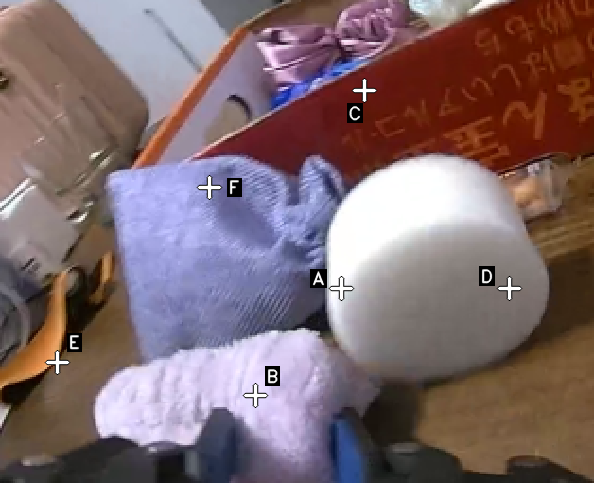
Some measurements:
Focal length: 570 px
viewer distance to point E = 36 cm
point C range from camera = 20 cm
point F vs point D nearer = point D
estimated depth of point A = 15 cm
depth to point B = 14 cm
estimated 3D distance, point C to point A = 8 cm
